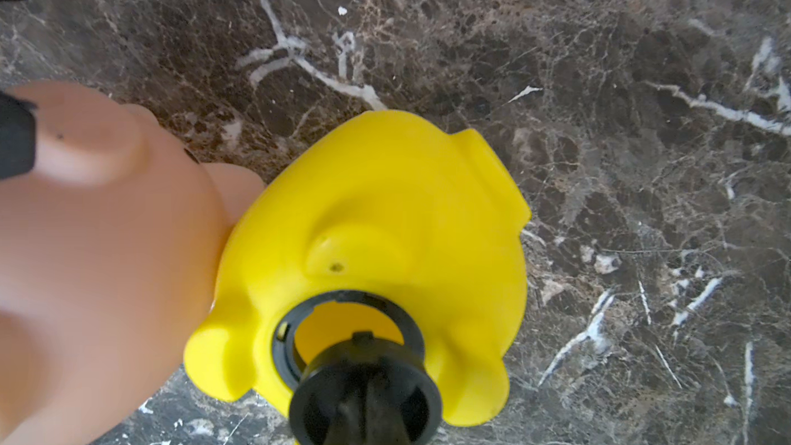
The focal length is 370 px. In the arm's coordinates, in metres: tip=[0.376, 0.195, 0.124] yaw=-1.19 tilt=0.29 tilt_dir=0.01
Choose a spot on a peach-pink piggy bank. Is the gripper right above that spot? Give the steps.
Peach-pink piggy bank: at (23, 294)
Spot straight below the gripper: (345, 244)
Gap right in the image ≈ -0.083 m
Gap up in the image ≈ 0.028 m (measured parallel to the ground, though from here the point appears below the landing spot)
Image right, in the arm's axes = (cos(yaw), sin(yaw)) = (cos(-1.19), sin(-1.19)) = (0.372, -0.928)
Image up, in the arm's axes = (-sin(yaw), cos(yaw)) = (0.928, 0.372)
Move = gap right × image right + gap up × image up = -0.083 × (0.372, -0.928) + 0.028 × (0.928, 0.372) = (-0.005, 0.087) m
New position = tip + move = (0.376, 0.195) + (-0.005, 0.087) = (0.371, 0.282) m
Length of the move = √((-0.005)² + 0.087²) = 0.087 m
Lined up (within 0.02 m)? 0.087 ≥ 0.02, so no
